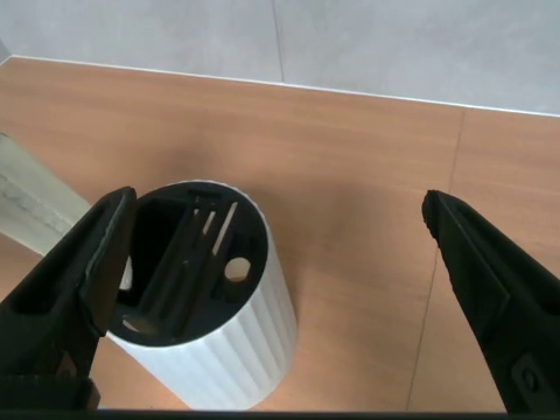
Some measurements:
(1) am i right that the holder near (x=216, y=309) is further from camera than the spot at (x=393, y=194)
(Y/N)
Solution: N
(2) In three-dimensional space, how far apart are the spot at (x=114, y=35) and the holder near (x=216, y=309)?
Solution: about 750 mm
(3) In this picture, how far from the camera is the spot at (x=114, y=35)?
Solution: about 784 mm
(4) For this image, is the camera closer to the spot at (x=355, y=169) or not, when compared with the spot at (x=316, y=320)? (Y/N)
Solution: N
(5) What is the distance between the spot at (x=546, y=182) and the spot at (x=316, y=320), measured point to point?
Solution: about 377 mm
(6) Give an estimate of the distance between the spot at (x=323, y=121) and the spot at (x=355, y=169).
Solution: about 110 mm
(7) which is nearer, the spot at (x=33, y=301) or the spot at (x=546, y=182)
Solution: the spot at (x=33, y=301)
